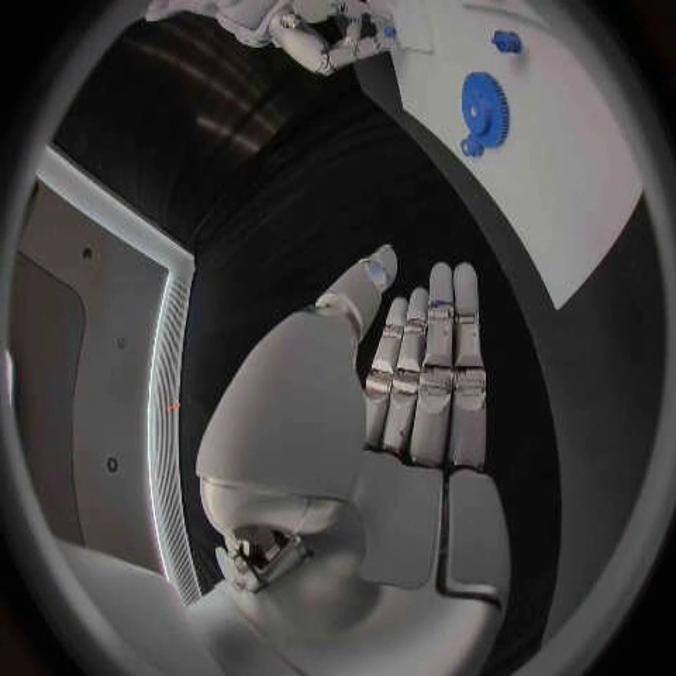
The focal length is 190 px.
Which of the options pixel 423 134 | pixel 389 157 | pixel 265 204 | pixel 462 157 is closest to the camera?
pixel 462 157

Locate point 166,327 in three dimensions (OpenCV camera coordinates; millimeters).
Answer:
(-1727, -100, 1461)

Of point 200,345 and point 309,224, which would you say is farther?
point 200,345

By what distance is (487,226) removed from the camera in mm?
204

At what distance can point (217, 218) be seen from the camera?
158.3 centimetres

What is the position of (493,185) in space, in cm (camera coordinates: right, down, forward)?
(17.4, -14.1, 15.0)

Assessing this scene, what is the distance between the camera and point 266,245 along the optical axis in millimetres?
1121

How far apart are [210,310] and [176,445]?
3.487ft

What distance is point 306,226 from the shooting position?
98.3 cm

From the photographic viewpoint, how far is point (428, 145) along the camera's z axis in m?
0.258

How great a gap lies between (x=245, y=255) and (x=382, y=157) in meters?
1.020

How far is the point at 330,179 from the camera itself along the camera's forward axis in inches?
38.77

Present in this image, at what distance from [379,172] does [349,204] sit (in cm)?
21.6

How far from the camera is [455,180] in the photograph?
0.234 meters

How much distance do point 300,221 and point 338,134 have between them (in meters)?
0.648

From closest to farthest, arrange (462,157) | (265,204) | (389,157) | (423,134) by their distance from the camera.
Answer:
(462,157) < (423,134) < (389,157) < (265,204)

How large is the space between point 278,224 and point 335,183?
16.56 inches

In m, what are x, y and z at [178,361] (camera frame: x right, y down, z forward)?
(-1.564, 0.164, 1.471)

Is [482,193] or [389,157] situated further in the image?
[389,157]

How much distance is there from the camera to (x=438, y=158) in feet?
0.816

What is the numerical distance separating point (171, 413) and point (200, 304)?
2.814 ft

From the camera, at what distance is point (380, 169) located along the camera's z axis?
32.95 inches
